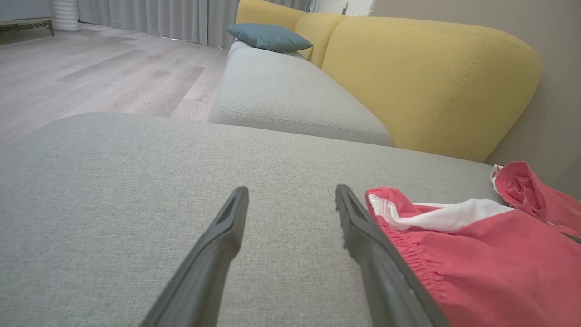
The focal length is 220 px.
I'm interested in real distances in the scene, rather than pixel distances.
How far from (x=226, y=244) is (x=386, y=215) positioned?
0.165m

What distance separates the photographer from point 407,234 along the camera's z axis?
0.616 feet

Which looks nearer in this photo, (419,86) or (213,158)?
(213,158)

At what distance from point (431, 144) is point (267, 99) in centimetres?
50.2

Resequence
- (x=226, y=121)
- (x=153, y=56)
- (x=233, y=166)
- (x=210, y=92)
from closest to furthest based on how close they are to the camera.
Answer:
(x=233, y=166) < (x=226, y=121) < (x=210, y=92) < (x=153, y=56)

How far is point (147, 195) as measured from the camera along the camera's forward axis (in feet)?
0.730

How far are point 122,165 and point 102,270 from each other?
136mm

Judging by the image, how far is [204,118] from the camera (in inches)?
48.40

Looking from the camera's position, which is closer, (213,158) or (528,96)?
(213,158)

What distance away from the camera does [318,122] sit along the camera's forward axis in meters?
0.621

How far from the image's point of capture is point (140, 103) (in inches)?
47.45

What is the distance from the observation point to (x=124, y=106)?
1.135 meters

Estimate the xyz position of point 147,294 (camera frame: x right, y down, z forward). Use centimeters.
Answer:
(-10.1, 8.6, 15.3)

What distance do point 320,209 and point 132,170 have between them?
218 mm

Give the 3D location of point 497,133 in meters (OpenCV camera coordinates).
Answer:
(0.633, -0.124, 0.654)

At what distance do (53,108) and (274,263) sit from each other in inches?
55.33

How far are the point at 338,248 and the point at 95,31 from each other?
3660 millimetres

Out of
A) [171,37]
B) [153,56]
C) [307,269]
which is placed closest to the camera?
[307,269]

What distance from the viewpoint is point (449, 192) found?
351mm

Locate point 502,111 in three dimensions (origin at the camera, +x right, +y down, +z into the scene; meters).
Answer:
(0.602, -0.178, 0.605)

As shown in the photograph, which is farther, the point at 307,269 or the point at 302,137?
the point at 302,137

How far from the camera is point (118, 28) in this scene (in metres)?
2.841

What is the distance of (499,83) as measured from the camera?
55.8 cm
